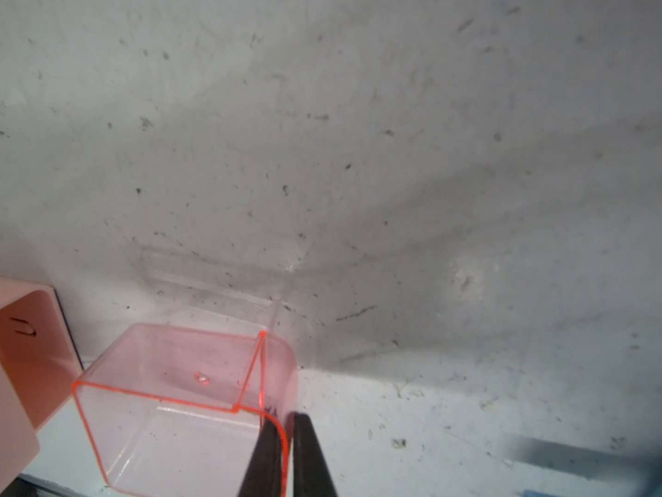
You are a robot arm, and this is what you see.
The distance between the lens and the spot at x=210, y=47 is 74 millimeters.
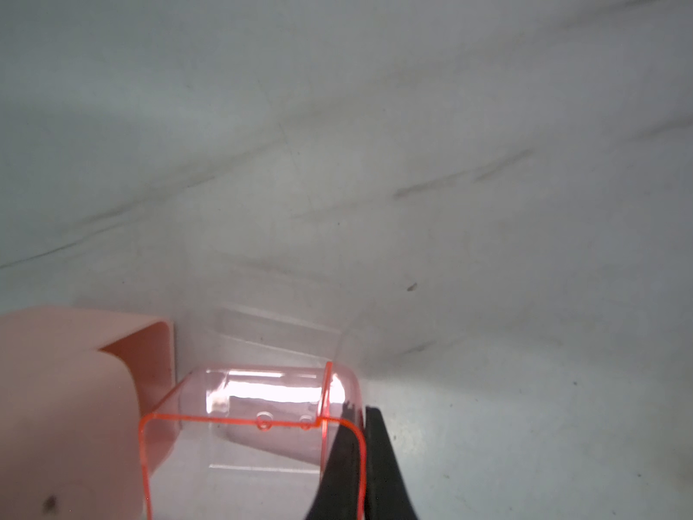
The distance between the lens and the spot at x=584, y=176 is 89 millimeters.
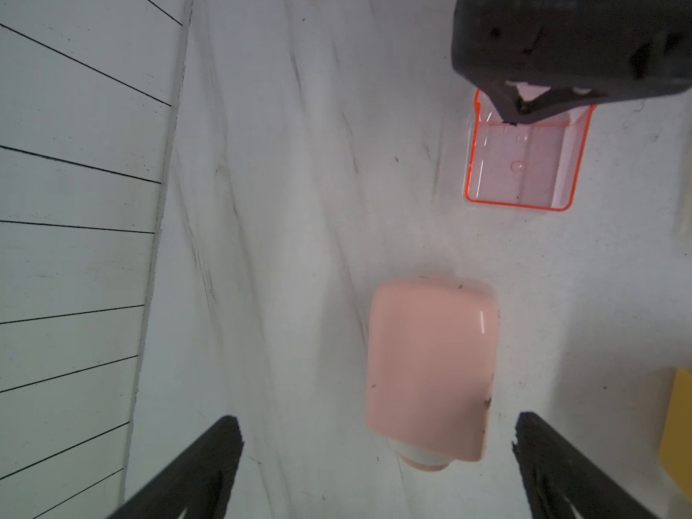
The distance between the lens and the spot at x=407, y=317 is 110 millimeters.
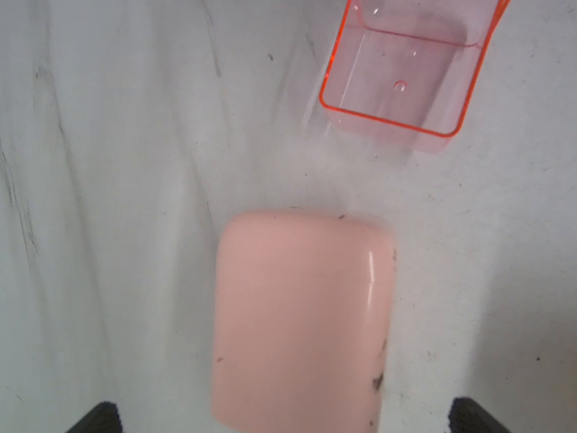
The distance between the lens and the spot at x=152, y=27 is 184 millimeters.
